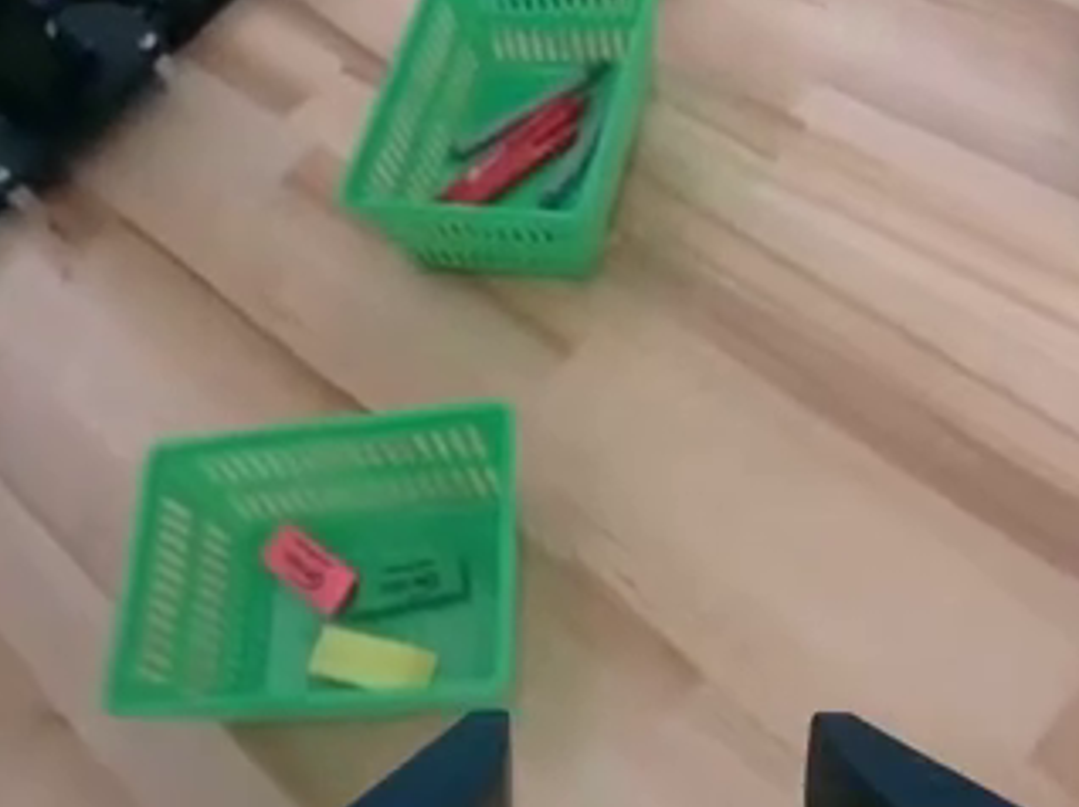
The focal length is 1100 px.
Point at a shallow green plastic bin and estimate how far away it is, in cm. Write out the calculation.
Position in the image: (391, 486)
Endpoints: (129, 569), (512, 556)
Size in the image = sqrt((512 - 129)^2 + (569 - 556)^2) = 383 px
Real size: about 14.8 cm
Depth = focal length * real size / size in the image = 1100 * 14.8 / 383 = 42.5 cm
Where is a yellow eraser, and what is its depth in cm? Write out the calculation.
Position in the image: (368, 662)
Endpoints: (313, 647), (431, 677)
Size in the image = sqrt((431 - 313)^2 + (677 - 647)^2) = 122 px
Real size: about 5.1 cm
Depth = focal length * real size / size in the image = 1100 * 5.1 / 122 = 46.0 cm
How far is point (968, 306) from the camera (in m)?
0.447
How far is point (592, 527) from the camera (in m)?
0.445
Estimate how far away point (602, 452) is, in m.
0.458
